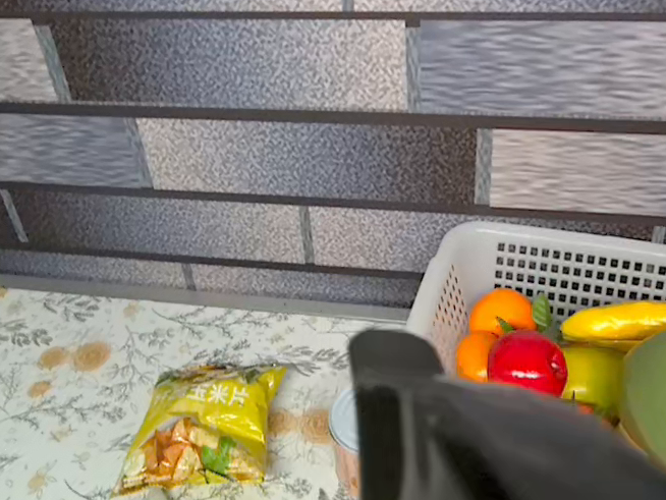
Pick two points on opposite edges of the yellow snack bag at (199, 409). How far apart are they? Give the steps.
Actual size ~ 9.9 cm
Edges: (196, 367), (206, 483)
Size in pixels = sqrt((206 - 196)**2 + (483 - 367)**2) = 116 px
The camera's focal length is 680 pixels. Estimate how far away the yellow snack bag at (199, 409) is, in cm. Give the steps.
Distance from the camera = focal length * actual size / size in pixels = 680 * 9.9 / 116 = 58.0 cm
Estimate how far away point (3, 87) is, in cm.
70.9
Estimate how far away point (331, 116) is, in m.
0.663
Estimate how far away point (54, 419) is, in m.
0.658
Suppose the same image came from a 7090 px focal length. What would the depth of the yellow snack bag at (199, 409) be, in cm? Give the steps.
Distance from the camera = focal length * actual size / size in pixels = 7090 * 9.9 / 116 = 605.1 cm
